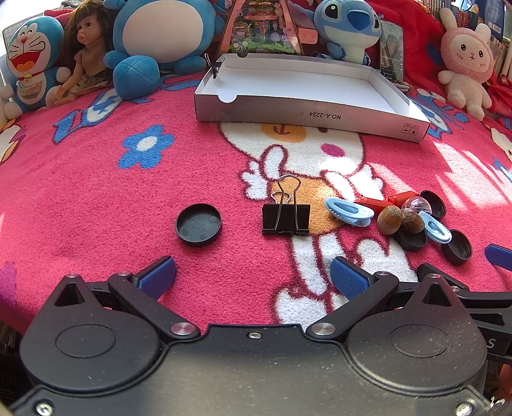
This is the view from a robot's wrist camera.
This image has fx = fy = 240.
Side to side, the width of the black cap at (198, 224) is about 34 millimetres.
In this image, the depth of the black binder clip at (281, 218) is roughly 165 millimetres.
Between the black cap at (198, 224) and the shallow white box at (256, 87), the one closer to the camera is the black cap.
